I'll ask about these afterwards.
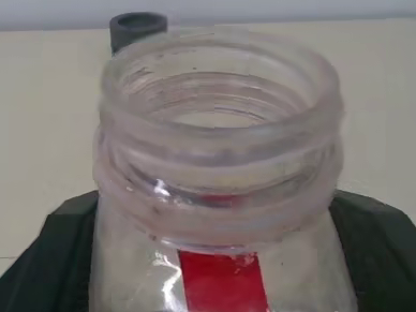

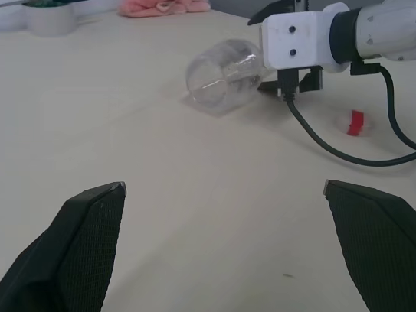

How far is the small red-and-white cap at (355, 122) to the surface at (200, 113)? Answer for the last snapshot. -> Close to 16.0 centimetres.
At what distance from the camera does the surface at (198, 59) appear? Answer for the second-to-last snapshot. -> That's 8.0 centimetres.
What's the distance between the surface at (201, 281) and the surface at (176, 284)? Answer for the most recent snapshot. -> Straight line: 1.5 centimetres.
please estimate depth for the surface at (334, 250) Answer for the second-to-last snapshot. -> I'd say 7.4 centimetres.
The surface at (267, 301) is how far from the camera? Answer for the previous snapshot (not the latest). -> That's 6.5 centimetres.
